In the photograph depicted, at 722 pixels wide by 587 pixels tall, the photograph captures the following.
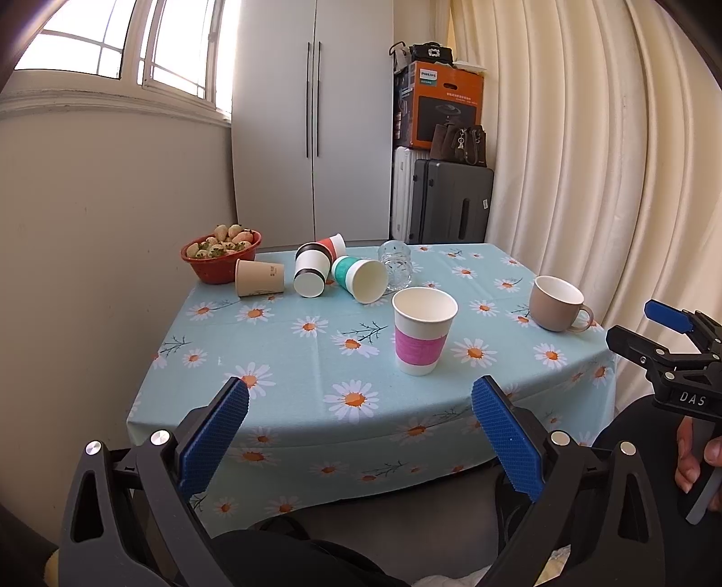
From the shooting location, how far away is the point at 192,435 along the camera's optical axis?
2.51 inches

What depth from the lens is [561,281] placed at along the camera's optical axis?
0.427 m

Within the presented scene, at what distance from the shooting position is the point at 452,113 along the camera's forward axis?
1.283 metres

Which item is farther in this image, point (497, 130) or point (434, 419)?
point (497, 130)

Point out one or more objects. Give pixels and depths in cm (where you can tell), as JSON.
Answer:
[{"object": "clear glass", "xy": [396, 264]}, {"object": "beige mug", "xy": [558, 304], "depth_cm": 36.6}, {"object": "daisy tablecloth", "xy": [316, 362], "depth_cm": 35.2}, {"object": "pink-banded paper cup", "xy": [423, 332], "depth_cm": 29.0}]

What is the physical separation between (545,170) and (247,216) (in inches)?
66.78

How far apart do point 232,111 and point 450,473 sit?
1.929 metres

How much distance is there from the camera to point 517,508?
414mm

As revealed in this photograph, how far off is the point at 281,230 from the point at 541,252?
1.521 meters

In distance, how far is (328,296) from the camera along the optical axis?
1.636 ft

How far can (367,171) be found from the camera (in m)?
1.667

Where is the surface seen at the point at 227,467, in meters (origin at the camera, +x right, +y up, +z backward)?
(-0.168, -0.215, -0.269)

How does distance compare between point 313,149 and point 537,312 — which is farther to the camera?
point 313,149

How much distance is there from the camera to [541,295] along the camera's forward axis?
1.281ft

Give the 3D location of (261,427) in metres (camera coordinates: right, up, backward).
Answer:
(-0.106, -0.141, -0.259)

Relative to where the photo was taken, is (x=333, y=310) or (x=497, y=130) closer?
(x=333, y=310)

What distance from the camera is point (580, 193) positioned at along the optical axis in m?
0.801

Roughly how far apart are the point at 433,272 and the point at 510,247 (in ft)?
3.189
